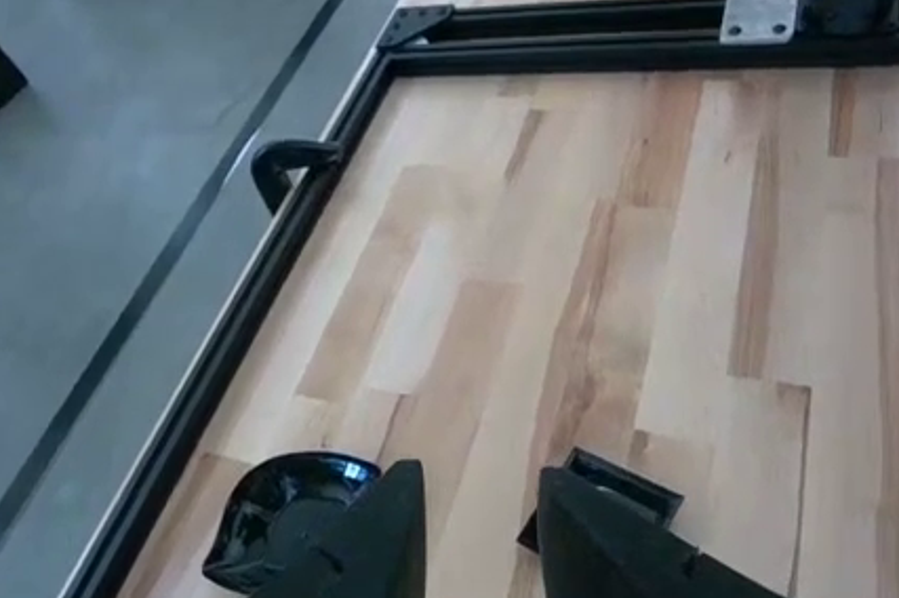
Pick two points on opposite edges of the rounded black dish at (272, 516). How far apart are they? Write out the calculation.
Actual size ≈ 9.7 cm
Opposite edges: (207, 577), (336, 453)
Size in the image = sqrt((336 - 207)^2 + (577 - 453)^2) = 179 px
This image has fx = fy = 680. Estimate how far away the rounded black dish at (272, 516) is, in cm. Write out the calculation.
Depth = focal length * actual size / size in the image = 680 * 9.7 / 179 = 36.8 cm
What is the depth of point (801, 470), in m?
0.349
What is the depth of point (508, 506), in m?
0.379
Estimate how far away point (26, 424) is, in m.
1.728
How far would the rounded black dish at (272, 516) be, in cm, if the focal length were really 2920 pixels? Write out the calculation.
Depth = focal length * actual size / size in the image = 2920 * 9.7 / 179 = 158.2 cm
